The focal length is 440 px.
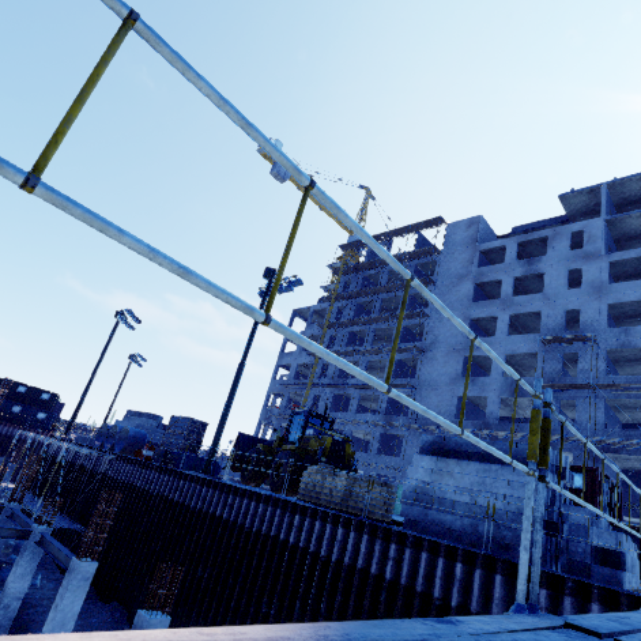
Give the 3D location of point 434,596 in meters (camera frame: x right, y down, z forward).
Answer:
(2.85, 6.85, 10.27)

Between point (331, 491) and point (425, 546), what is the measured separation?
4.90 metres

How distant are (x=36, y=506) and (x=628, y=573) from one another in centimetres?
3140

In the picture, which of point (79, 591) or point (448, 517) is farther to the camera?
point (79, 591)

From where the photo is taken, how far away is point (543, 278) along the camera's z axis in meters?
40.3

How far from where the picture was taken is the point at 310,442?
19.3 m

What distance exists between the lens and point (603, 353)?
31890 mm

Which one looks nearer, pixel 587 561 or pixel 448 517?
pixel 587 561

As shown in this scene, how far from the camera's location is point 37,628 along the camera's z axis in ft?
57.3

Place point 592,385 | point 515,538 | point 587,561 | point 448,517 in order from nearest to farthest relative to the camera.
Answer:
point 587,561 → point 515,538 → point 448,517 → point 592,385

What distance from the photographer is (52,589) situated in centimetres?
2159

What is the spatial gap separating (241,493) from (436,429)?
25.4 meters

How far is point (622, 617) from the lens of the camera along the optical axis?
326 cm

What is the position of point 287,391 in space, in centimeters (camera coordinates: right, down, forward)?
(-401, 931, 5639)

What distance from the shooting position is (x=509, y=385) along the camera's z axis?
35966 mm

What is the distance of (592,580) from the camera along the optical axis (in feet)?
28.2

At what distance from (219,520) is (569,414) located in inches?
1301

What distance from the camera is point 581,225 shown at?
3802 cm

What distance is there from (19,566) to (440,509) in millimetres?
16154

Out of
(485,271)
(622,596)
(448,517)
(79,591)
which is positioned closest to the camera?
(622,596)

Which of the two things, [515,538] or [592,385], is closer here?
[515,538]

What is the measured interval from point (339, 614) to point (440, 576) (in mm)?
3427

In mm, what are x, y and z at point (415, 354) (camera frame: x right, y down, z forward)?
(10059, 3659, 44594)
